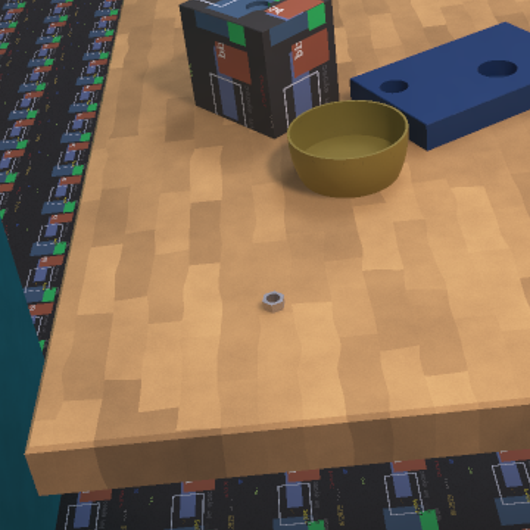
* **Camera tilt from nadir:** 54 deg
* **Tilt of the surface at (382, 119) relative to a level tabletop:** 84 deg
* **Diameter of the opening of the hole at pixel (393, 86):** 18 mm
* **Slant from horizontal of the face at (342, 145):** 0 deg
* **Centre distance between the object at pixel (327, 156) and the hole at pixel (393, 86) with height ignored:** 72 mm
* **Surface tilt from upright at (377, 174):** 11 deg
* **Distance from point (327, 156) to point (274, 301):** 125 mm
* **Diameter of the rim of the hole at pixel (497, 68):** 24 mm
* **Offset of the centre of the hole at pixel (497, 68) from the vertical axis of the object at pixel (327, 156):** 121 mm
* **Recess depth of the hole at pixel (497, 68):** 10 mm
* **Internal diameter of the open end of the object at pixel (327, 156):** 64 mm
